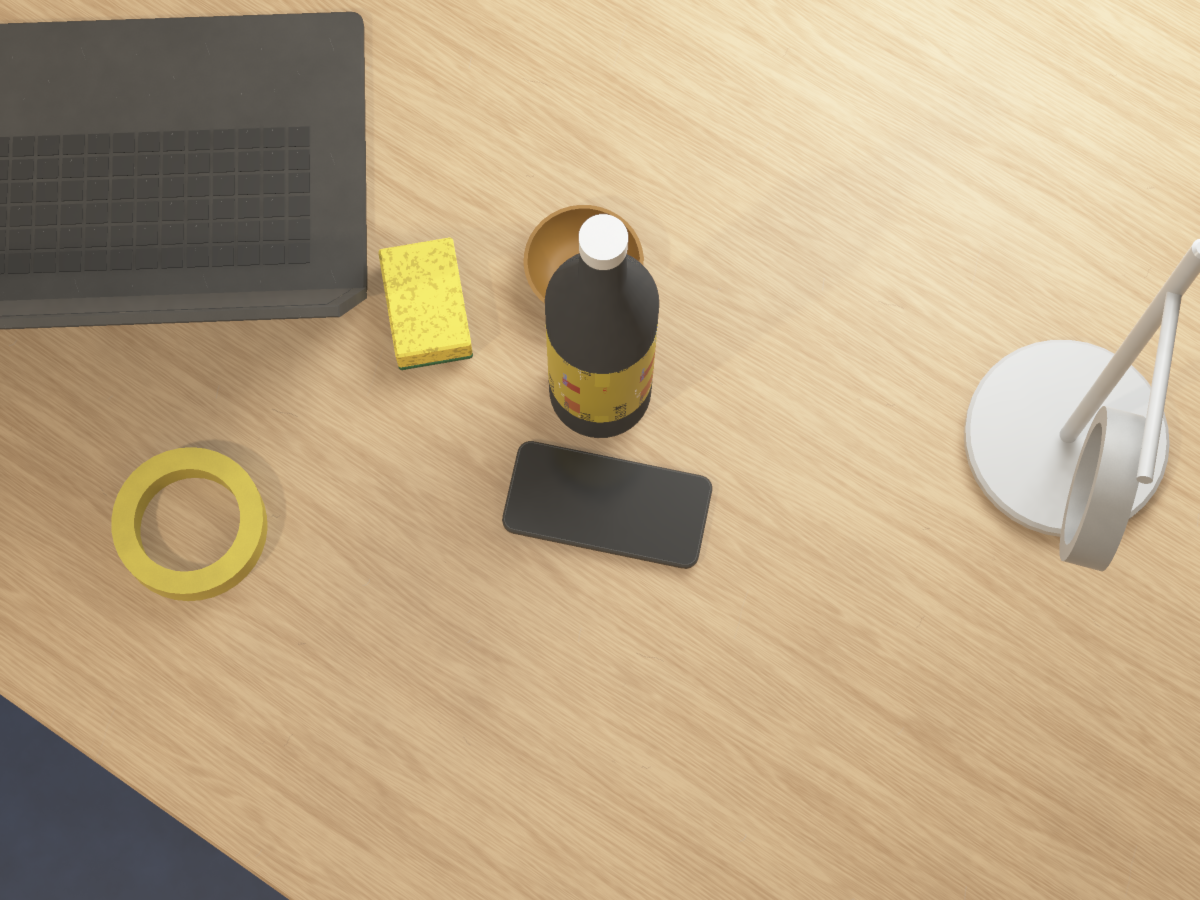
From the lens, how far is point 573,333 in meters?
1.44

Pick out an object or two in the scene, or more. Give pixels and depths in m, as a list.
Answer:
- phone (607,504): 1.602 m
- bottle (601,333): 1.429 m

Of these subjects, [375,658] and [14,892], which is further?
[14,892]

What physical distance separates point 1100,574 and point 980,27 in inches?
17.42

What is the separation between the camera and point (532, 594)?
5.220ft

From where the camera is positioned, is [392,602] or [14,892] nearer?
[392,602]

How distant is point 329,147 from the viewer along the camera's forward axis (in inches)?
65.98

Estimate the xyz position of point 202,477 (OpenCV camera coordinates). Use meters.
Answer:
(-0.290, 0.020, 1.611)

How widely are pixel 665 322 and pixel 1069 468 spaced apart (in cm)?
31.6

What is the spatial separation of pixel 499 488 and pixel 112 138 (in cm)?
40.3

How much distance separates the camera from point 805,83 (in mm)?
1707

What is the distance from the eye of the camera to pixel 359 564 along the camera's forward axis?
1.60m

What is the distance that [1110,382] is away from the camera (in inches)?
58.09

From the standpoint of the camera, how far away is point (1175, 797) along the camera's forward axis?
1.55 metres

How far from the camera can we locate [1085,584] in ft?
5.24

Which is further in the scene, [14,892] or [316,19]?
[14,892]

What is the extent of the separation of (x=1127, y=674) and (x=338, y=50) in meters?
0.75

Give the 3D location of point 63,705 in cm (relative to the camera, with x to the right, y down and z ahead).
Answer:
(-38.1, 18.1, 156.6)
